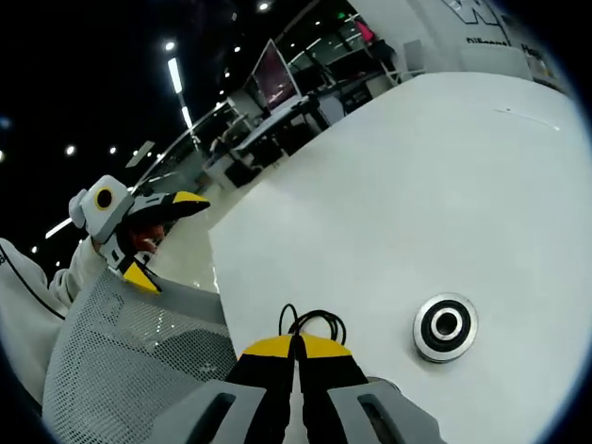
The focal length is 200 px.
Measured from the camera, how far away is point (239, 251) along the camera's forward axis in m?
0.306

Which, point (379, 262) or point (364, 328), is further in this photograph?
point (379, 262)

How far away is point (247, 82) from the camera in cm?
414.0

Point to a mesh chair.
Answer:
[116,355]

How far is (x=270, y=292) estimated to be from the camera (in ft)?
0.668

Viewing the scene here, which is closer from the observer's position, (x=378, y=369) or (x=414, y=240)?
(x=378, y=369)

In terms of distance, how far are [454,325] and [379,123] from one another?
1.416 ft

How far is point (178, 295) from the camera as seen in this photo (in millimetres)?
225

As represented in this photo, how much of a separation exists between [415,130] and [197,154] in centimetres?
519.2

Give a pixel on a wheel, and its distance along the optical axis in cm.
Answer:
[445, 327], 7.4 cm

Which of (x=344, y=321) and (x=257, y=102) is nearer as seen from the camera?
(x=344, y=321)

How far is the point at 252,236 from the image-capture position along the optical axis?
32.0cm

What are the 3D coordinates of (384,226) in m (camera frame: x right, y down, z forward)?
(0.085, 0.004, 0.180)

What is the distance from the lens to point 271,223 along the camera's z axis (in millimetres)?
310

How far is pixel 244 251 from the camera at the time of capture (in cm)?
29.7

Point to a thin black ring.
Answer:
[315,323]

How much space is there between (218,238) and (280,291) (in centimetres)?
26.2

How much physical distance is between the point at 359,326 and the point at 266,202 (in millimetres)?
304

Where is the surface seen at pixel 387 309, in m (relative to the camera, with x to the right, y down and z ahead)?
(0.066, 0.062, 0.122)

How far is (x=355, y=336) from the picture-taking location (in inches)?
4.77
